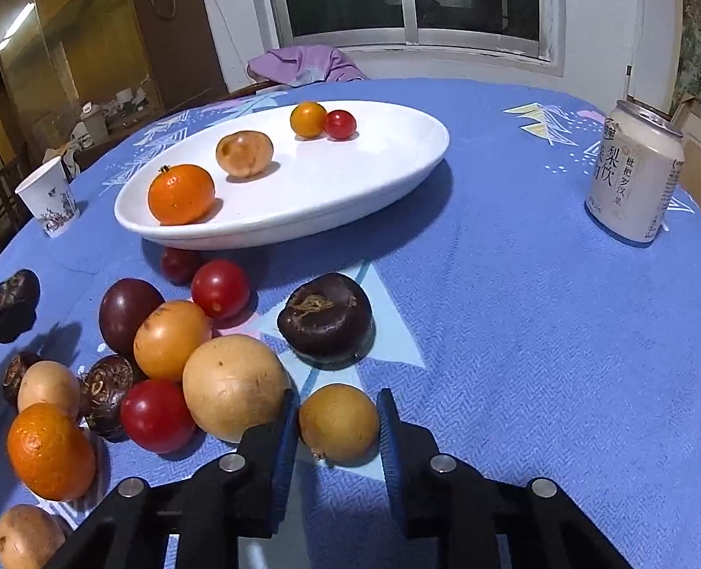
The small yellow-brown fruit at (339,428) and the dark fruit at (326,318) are 4.8 centimeters apart.
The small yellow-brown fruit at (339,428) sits 9.9 centimeters from the camera.
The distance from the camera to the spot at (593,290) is 15.6 centimeters.
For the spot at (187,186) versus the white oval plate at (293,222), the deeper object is the spot at (187,186).
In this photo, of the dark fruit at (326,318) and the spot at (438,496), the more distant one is the dark fruit at (326,318).
